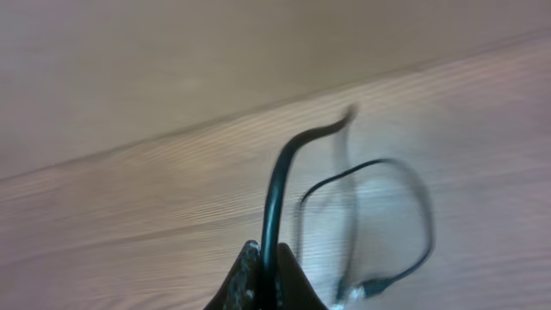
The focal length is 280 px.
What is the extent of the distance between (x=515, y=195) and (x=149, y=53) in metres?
0.45

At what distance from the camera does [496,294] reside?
1.000 ft

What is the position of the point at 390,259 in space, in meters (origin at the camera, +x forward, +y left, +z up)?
(0.343, -0.145, -0.131)

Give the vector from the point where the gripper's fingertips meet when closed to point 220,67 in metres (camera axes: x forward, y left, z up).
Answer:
(0.251, 0.065, 0.142)

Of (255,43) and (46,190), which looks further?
(46,190)

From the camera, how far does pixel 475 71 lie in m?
0.37

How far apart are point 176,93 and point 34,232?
420 millimetres

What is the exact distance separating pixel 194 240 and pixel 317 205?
0.20 metres

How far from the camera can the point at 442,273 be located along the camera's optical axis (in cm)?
32.4

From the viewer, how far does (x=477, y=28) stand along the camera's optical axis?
34.1 cm

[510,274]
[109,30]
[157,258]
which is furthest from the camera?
[157,258]

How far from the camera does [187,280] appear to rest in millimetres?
414

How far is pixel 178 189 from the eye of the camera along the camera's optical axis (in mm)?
457

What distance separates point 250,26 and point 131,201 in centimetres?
36.2

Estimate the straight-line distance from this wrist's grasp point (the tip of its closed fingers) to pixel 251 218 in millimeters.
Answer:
321

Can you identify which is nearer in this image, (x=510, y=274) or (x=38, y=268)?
(x=510, y=274)

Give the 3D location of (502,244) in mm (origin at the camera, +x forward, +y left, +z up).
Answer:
(314, -261, -103)

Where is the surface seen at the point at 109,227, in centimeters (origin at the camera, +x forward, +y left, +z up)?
(47.8, 28.2, -12.8)

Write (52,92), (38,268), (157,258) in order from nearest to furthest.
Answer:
(52,92)
(157,258)
(38,268)

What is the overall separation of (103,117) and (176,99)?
12.0cm

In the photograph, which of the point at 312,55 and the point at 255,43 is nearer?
the point at 255,43

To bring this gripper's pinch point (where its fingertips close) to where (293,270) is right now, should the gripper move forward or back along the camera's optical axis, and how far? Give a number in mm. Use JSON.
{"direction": "back", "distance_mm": 23}

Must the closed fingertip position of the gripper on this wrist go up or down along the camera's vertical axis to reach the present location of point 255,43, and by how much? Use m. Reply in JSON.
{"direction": "up", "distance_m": 0.159}

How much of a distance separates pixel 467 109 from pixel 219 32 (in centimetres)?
32.3

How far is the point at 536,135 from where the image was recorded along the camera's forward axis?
1.085 feet

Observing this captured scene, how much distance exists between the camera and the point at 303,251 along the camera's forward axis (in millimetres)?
376

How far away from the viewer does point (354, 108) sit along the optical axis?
0.41m
